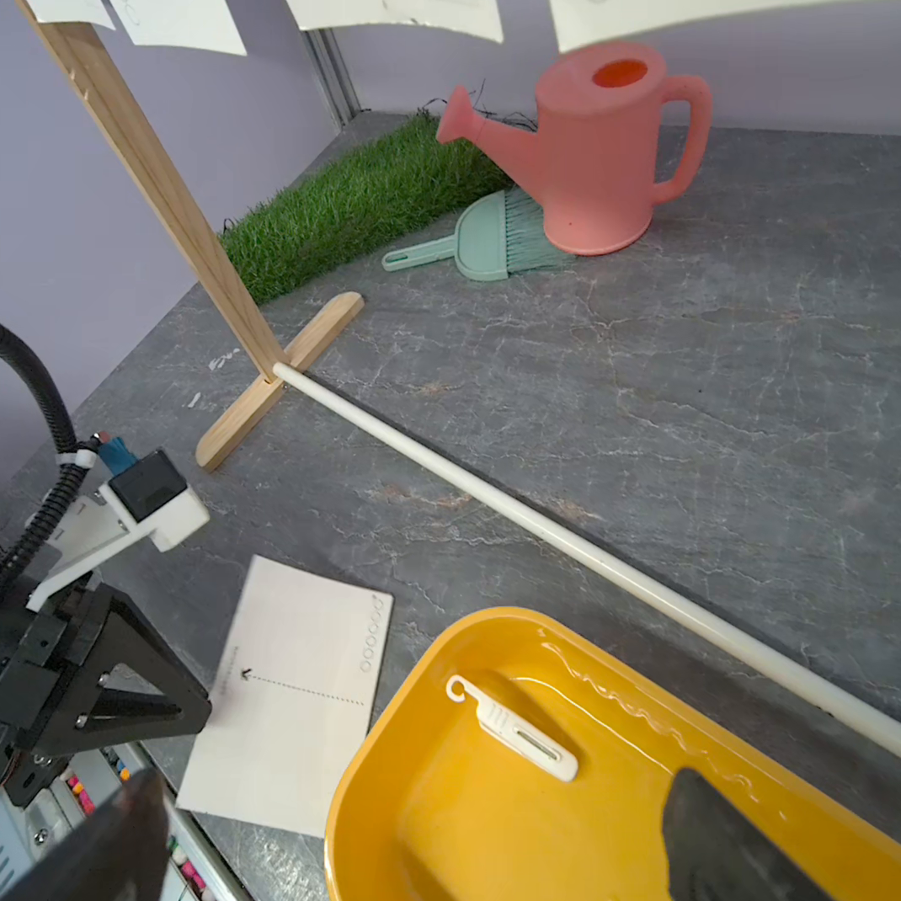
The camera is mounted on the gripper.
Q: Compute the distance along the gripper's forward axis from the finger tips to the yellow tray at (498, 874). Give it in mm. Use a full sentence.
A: The along-axis distance from the fingertips to the yellow tray works out to 117 mm.
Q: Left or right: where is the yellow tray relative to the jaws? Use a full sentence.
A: To line up with the yellow tray, the gripper must shift right.
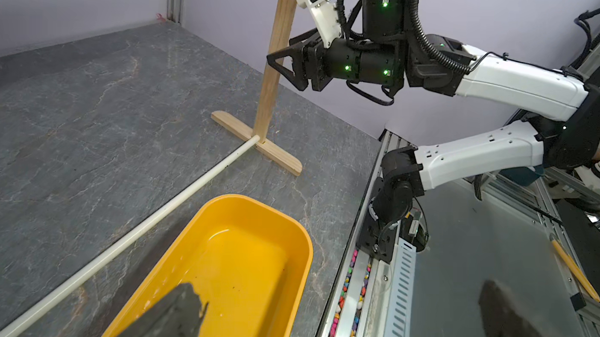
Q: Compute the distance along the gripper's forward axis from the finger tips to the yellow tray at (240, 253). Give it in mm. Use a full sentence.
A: The along-axis distance from the fingertips to the yellow tray works out to 246 mm.
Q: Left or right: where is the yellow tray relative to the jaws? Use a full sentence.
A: To line up with the yellow tray, the gripper must shift left.
